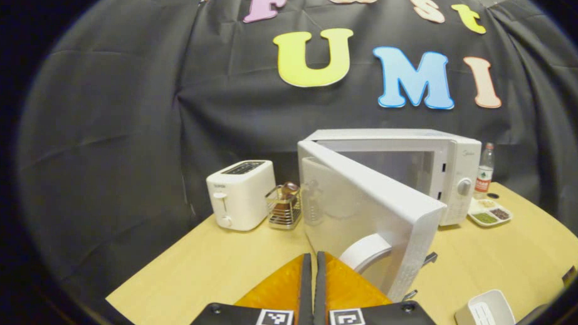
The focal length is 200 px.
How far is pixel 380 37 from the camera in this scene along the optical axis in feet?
2.113

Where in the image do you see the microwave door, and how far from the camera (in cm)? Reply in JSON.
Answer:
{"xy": [371, 210], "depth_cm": 14.5}

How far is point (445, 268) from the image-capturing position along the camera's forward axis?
0.253m

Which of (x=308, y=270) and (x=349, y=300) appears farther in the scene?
(x=308, y=270)

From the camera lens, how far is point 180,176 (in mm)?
860

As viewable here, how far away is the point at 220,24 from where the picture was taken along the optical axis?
2.493 feet

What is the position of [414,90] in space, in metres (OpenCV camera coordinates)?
(0.511, -0.347, 0.665)

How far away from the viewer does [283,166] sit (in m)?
0.839

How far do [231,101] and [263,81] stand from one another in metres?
0.172

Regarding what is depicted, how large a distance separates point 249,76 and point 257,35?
0.247 metres

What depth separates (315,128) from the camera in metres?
0.785

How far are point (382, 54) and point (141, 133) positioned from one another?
3.499 ft

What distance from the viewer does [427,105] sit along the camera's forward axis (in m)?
0.664

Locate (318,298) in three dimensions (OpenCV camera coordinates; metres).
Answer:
(0.013, 0.081, 0.082)

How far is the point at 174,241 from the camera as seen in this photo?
0.764m

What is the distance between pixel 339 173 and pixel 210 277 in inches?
14.24

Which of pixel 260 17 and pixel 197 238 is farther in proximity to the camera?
pixel 260 17

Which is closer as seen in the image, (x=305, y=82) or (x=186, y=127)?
(x=305, y=82)
